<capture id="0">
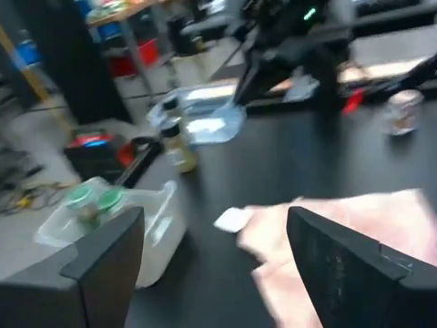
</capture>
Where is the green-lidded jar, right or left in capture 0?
left
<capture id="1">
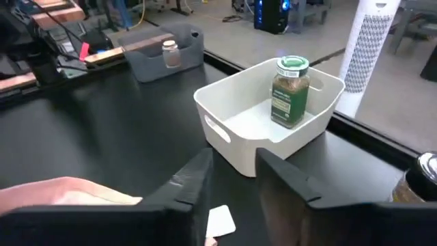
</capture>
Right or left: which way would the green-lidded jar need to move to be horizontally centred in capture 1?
left
